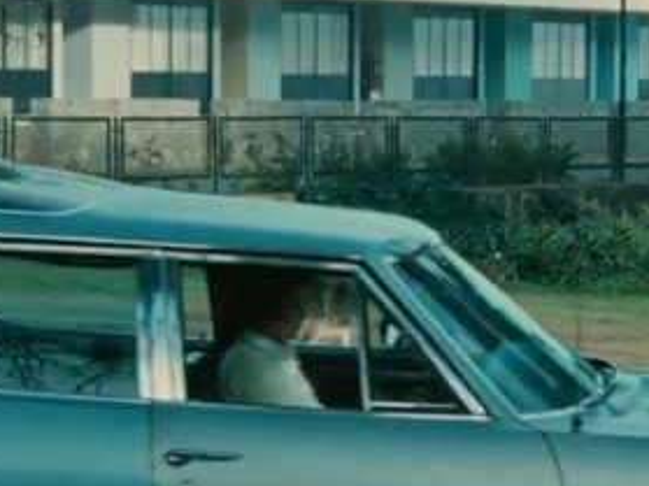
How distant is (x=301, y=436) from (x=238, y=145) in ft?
114

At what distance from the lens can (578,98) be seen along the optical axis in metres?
76.3

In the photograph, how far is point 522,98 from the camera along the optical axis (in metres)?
74.5

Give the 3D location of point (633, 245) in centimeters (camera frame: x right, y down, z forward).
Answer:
(302, 2, 2744)

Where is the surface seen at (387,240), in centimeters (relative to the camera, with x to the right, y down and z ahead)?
(18, -1, 790)

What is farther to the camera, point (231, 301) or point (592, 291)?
point (592, 291)

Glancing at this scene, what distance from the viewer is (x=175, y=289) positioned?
25.4 ft

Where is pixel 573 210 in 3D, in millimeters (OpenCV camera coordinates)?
(2724, -355, 30821)

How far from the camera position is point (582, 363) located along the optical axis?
848cm

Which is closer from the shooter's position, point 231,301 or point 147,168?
point 231,301

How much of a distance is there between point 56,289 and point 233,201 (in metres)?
0.76

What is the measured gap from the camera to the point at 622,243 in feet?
90.5

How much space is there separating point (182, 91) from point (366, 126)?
19.5m

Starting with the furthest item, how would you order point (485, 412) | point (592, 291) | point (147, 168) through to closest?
point (147, 168)
point (592, 291)
point (485, 412)

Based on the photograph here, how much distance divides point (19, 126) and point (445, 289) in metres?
31.9

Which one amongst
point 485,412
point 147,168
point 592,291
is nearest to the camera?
point 485,412

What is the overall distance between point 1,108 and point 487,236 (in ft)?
78.7

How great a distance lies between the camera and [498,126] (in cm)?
4338

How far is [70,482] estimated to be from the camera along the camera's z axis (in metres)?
7.44

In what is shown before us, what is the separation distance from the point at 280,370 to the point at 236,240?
0.39 m

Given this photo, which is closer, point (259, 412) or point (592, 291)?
point (259, 412)

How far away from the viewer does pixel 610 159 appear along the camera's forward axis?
1760 inches

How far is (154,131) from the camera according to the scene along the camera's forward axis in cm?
4087
